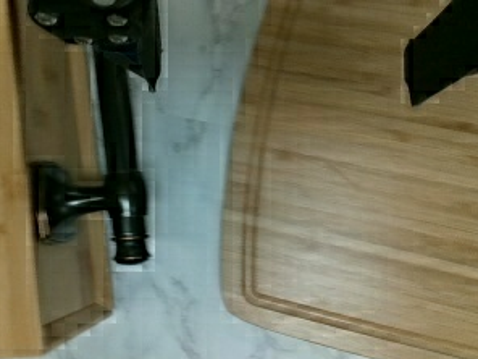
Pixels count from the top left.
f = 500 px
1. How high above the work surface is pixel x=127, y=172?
8.8 cm.
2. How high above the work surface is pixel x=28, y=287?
13.0 cm.
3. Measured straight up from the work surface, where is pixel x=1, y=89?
12.9 cm.
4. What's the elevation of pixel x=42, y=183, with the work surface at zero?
10.8 cm.
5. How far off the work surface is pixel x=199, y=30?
0.0 cm.
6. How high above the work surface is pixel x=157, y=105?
0.0 cm.
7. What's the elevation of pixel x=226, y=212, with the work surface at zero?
1.5 cm.
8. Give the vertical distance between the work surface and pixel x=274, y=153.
1.5 cm.
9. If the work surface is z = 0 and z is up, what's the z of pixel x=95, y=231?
2.0 cm.
